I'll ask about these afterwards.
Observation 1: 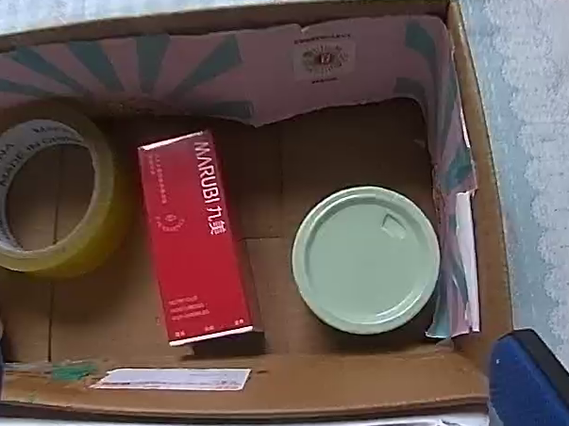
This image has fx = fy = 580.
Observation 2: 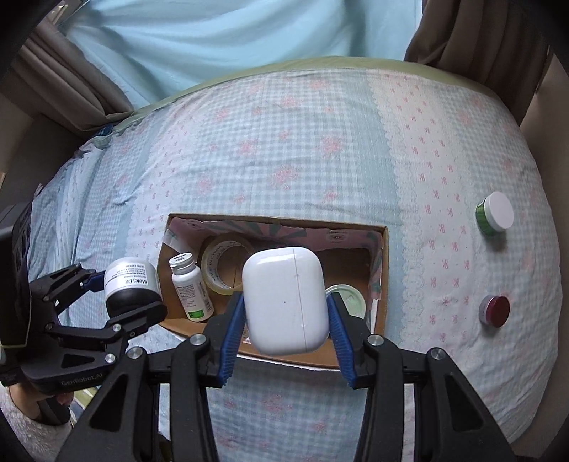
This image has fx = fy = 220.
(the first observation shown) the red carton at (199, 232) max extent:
4.0 inches
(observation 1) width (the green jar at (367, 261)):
2.6 inches
